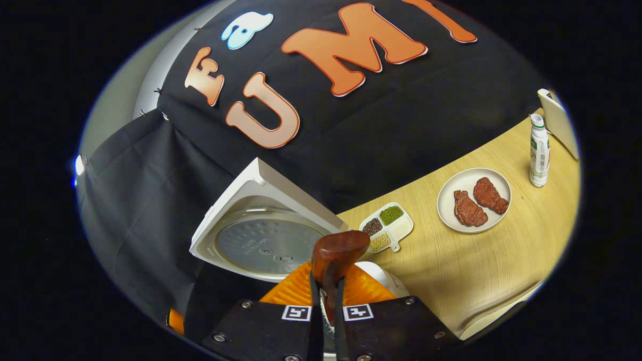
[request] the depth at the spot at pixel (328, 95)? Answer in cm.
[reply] 48.2cm
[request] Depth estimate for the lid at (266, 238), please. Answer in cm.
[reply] 21.1cm
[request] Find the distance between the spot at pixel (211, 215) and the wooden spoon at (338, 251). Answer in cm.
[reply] 17.8cm
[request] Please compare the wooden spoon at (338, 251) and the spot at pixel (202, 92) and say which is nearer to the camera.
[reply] the wooden spoon at (338, 251)
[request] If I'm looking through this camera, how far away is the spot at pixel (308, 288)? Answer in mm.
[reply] 88mm
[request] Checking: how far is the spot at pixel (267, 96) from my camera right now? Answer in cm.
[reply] 51.3cm
